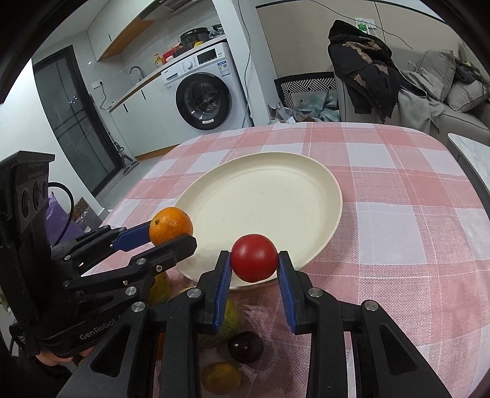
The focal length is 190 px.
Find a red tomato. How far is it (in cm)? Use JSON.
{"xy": [254, 259], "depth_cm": 10.7}
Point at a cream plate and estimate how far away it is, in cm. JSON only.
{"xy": [283, 197], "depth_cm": 22.0}
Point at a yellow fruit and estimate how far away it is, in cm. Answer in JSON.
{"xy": [171, 223], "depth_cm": 13.9}
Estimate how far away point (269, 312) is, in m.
0.14
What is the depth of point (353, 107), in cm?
73.9
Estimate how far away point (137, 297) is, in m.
0.07
